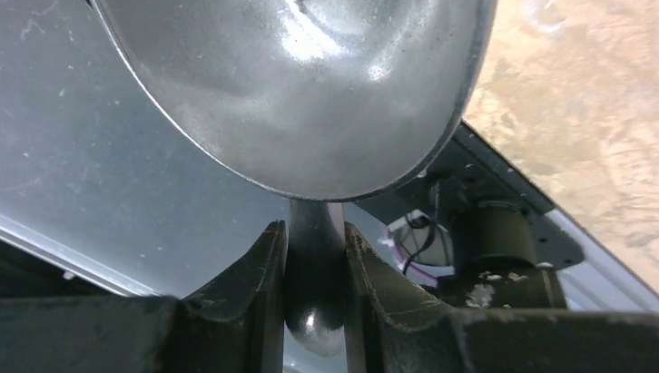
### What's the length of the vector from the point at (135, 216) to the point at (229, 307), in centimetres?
43.4 centimetres.

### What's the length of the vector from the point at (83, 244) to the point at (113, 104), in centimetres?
28.5 centimetres.

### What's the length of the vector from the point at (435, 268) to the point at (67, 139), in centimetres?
38.9 centimetres.

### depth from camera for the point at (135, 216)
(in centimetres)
45.4 centimetres.

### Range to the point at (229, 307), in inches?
2.9 inches.

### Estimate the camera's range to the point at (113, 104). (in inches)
13.2 inches.

